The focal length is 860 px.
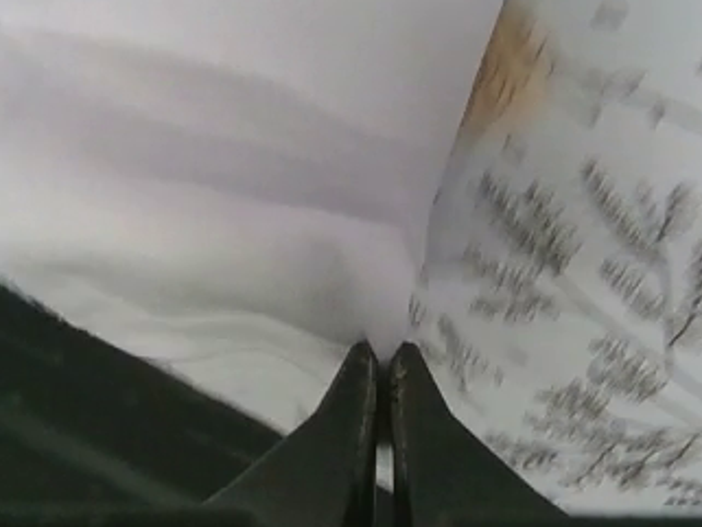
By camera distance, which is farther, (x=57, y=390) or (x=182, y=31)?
(x=57, y=390)

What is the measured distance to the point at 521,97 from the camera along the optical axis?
0.486ft

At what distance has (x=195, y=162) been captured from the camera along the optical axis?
6.83 inches

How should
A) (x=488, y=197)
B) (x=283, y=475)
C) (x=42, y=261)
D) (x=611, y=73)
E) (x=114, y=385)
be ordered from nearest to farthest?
(x=283, y=475) → (x=611, y=73) → (x=488, y=197) → (x=42, y=261) → (x=114, y=385)

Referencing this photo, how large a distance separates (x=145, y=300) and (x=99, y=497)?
95mm

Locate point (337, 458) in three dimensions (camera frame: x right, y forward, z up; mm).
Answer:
(-1, 94, -21)

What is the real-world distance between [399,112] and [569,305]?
53mm

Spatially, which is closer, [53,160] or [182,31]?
[182,31]

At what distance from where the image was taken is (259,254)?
17.8cm

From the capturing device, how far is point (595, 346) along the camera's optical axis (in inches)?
6.95

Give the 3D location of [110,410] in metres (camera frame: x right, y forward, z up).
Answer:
(-0.066, 0.239, -0.040)

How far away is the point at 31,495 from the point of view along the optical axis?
27.9 cm

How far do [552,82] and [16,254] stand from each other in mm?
131

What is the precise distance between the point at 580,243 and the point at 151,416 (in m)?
0.13

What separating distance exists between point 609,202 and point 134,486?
0.17 m

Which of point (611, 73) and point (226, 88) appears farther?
point (226, 88)

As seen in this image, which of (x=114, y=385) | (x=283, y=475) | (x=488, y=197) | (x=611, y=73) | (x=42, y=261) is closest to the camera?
(x=283, y=475)

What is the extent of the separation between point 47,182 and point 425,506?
13.3 centimetres

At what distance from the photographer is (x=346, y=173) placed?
0.17 m

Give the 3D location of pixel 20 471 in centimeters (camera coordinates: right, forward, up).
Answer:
(-10.3, 27.3, -6.5)

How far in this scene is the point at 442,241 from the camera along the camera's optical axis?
0.17m

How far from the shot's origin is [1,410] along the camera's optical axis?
25.5 centimetres

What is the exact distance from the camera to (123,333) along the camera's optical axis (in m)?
0.22
